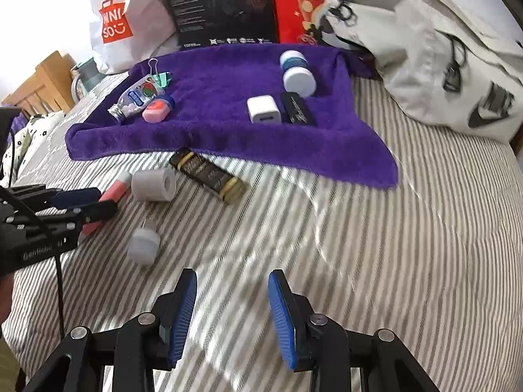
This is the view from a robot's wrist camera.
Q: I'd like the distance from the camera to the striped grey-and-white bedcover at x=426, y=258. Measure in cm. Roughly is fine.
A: 13 cm.
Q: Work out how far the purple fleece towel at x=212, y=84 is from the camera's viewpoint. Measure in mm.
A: 283 mm.
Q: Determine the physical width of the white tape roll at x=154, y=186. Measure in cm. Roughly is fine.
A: 3 cm.
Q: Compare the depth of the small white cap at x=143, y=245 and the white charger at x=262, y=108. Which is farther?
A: The white charger.
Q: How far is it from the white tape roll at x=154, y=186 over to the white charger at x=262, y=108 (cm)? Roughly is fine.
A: 12 cm.
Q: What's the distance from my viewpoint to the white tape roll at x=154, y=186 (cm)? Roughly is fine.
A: 18 cm.
